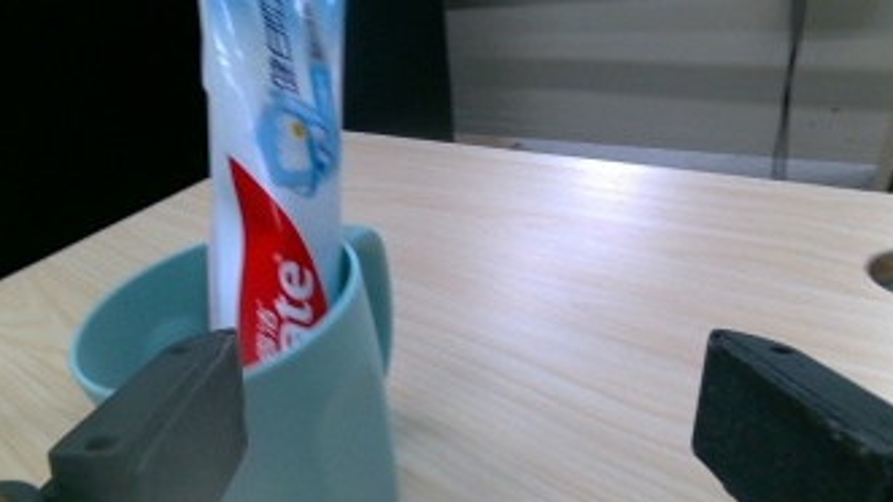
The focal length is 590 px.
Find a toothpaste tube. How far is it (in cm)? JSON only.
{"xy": [273, 39], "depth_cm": 16.5}
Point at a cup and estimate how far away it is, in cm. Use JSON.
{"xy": [311, 492], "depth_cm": 18.4}
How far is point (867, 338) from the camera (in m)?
0.248
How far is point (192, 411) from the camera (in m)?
0.079
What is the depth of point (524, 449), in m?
0.234
